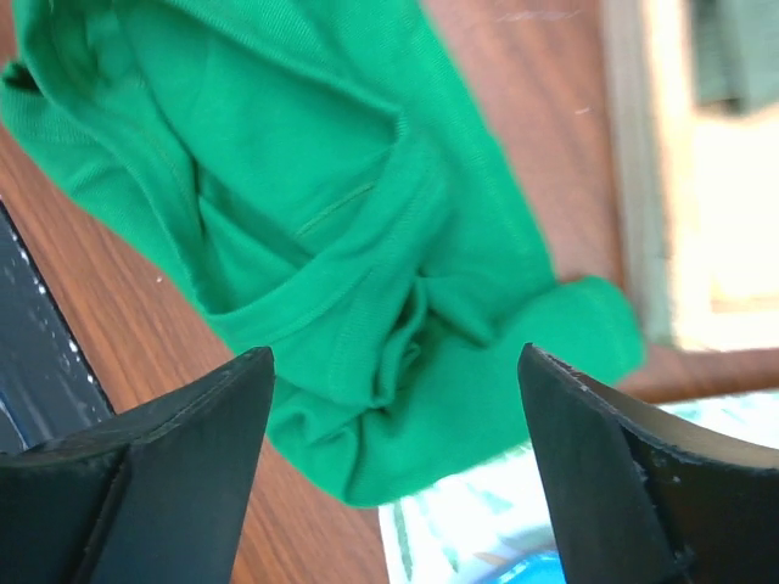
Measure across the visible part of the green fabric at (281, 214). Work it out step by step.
Physical span ≈ 19.7 cm
Edge pixels: (178, 287), (464, 86)
Span in the image = √((464 − 178)² + (287 − 86)²) = 350 px
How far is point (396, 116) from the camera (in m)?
0.217
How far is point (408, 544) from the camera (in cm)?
28.1
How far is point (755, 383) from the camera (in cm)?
25.8
